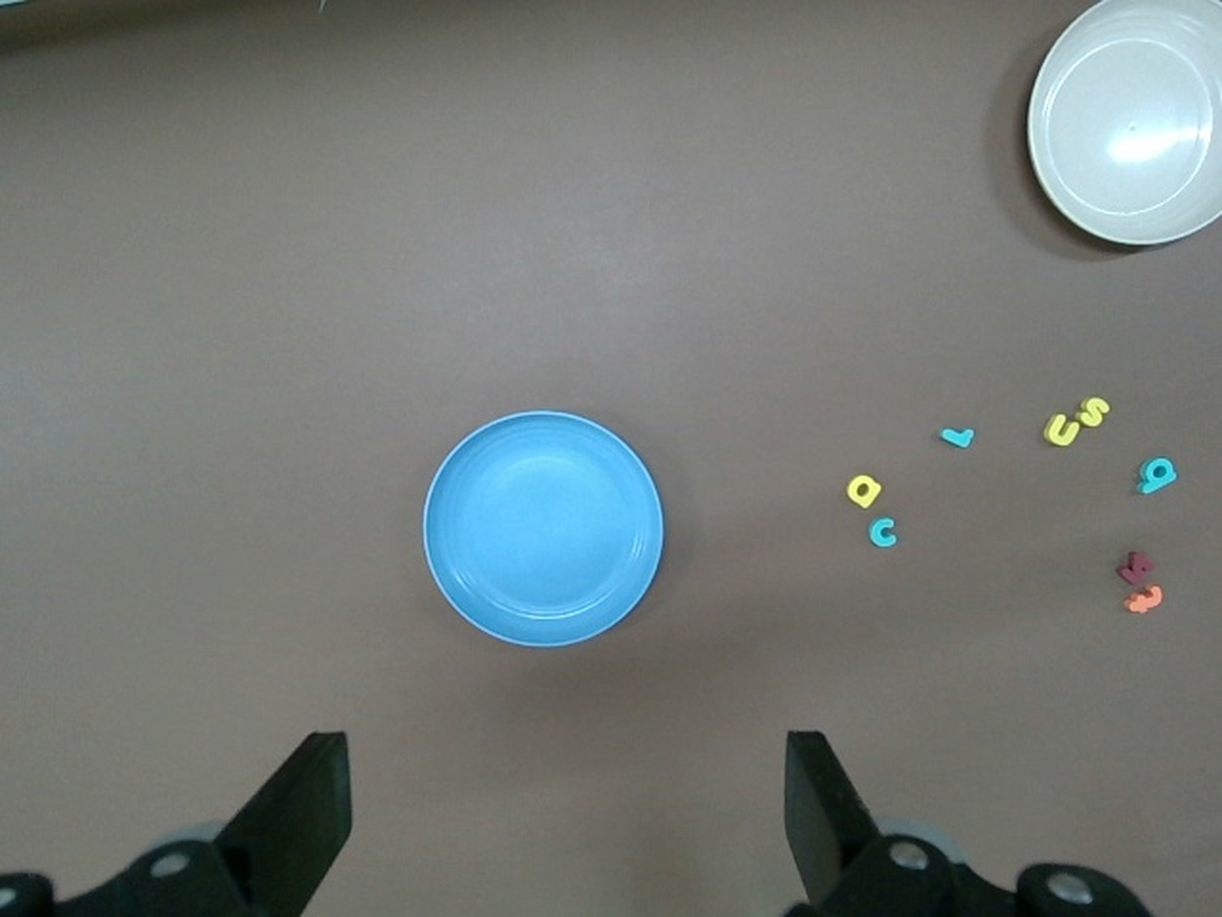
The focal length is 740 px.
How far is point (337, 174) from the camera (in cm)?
60.0
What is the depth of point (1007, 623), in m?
0.65
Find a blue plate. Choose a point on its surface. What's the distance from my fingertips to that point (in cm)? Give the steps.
Where the fingertips would meet: at (570, 746), depth ≈ 16.4 cm
Blue plate: at (541, 507), depth ≈ 62.8 cm
Forward = object depth − fingertip depth = 62.8 − 16.4 = 46.4 cm
Right of the fingertips ≈ -5.4 cm
Down from the fingertips ≈ -2.8 cm
Distance = √(forward² + right² + down²) = √(46.4² + (-5.4)² + (-2.8)²) = 46.8 cm
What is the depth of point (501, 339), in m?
0.62
